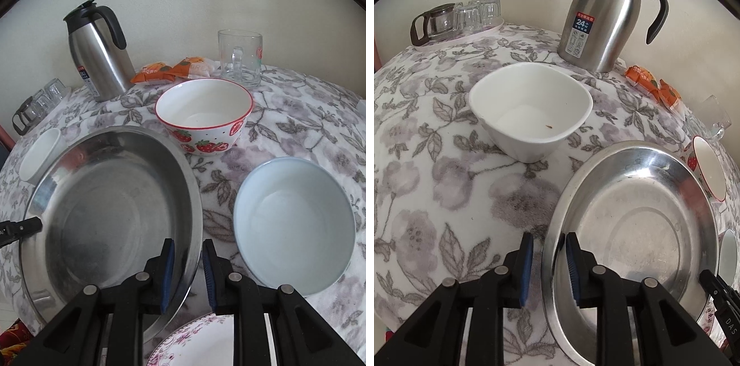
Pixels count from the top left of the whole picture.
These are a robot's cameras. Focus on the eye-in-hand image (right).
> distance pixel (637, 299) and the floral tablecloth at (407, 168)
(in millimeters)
244 millimeters
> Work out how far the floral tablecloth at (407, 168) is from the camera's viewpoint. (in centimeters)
14.8 centimeters
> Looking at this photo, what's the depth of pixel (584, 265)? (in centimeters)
8.1 centimeters
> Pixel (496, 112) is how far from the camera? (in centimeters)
18.9 centimeters
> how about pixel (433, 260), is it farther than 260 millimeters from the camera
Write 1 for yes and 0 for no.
0
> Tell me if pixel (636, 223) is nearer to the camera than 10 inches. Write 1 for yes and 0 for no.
1
